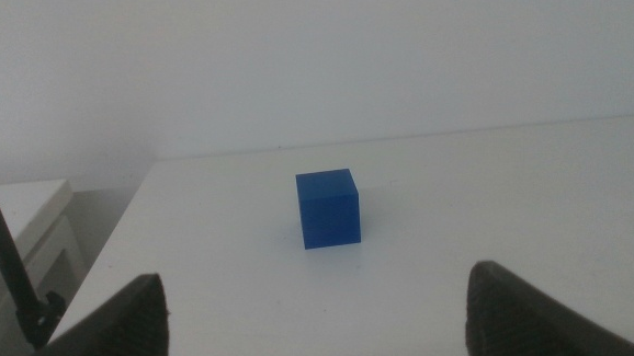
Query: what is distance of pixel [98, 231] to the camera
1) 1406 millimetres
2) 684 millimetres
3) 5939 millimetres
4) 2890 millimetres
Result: 2
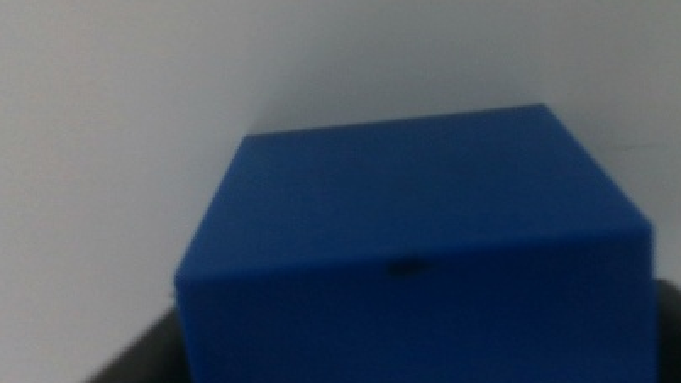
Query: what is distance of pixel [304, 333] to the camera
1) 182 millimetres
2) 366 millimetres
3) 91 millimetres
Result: 3
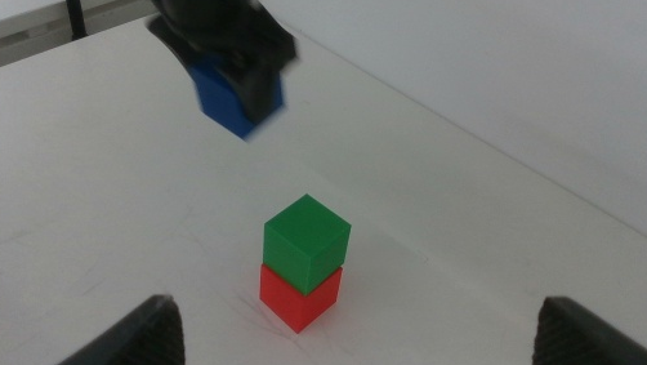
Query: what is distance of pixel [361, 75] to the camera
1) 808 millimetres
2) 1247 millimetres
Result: 1
